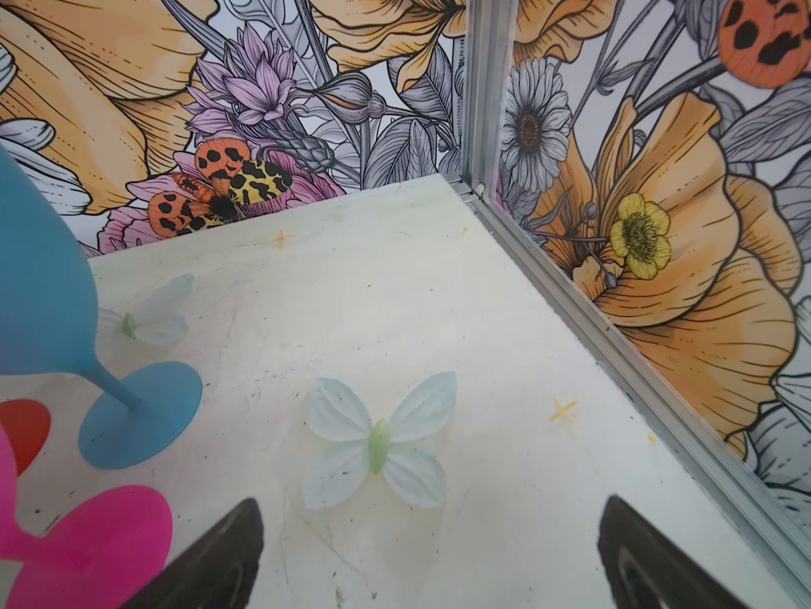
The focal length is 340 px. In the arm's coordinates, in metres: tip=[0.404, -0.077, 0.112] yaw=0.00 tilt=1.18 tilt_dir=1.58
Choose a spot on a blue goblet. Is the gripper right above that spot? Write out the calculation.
Blue goblet: at (26, 301)
Spot straight below the gripper: (435, 573)
Error right in the picture ≈ -0.165 m
Error up in the picture ≈ 0.077 m
Picture right, in the arm's axes = (cos(yaw), sin(yaw)) = (cos(0.00), sin(0.00)) = (1.000, 0.000)
Picture up, in the arm's axes = (-sin(yaw), cos(yaw)) = (0.000, 1.000)
Move = error right * picture right + error up * picture up = -0.165 * (1.000, 0.000) + 0.077 * (0.000, 1.000) = (-0.165, 0.077) m
Goal = tip + move = (0.404, -0.077) + (-0.165, 0.077) = (0.239, 0.000) m
Length of the move = sqrt((-0.165)^2 + 0.077^2) = 0.182 m
Lined up (within 0.02 m)? 0.182 >= 0.02, so no
